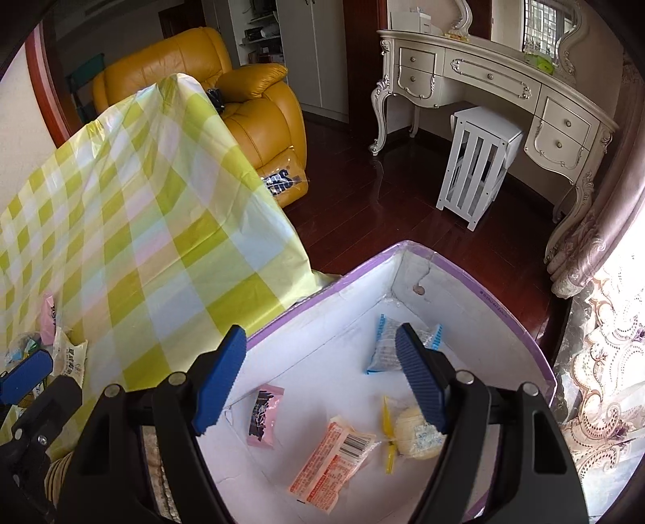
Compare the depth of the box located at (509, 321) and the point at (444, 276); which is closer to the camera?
box located at (509, 321)

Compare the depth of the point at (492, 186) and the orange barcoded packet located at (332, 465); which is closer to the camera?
orange barcoded packet located at (332, 465)

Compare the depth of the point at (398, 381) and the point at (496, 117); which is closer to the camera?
point at (398, 381)

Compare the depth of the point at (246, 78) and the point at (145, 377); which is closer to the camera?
point at (145, 377)

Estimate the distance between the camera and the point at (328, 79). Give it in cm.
150.8

